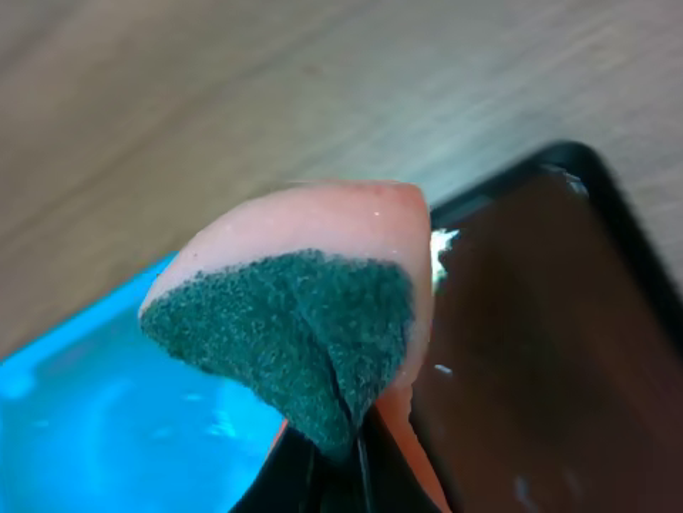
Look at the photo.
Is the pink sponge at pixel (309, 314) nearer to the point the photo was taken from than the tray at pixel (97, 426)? yes
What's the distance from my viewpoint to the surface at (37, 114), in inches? 18 in
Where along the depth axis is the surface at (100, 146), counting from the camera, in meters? 0.42 m
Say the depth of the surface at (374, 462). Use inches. 3 in
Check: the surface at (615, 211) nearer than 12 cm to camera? no
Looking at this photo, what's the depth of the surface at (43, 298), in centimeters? 44 cm
